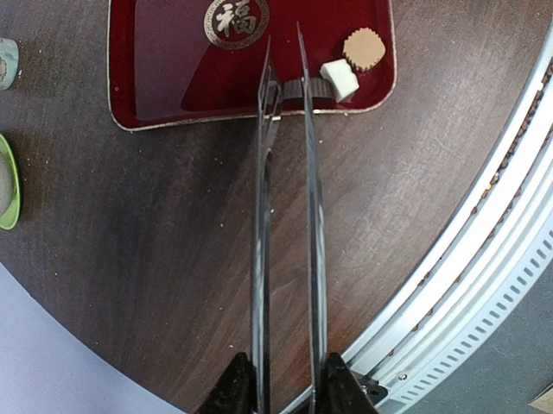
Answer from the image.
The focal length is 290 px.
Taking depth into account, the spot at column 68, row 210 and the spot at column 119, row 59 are 193 millimetres apart.
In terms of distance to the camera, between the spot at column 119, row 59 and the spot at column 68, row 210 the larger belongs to the spot at column 68, row 210.
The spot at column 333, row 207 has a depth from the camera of 232 millimetres.
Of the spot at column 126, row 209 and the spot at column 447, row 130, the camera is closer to the spot at column 447, row 130.
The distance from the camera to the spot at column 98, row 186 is 268 millimetres.
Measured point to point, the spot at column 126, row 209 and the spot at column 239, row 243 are 127 millimetres apart.
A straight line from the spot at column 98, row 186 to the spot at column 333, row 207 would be 244 millimetres long.
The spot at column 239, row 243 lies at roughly 256 millimetres from the camera.
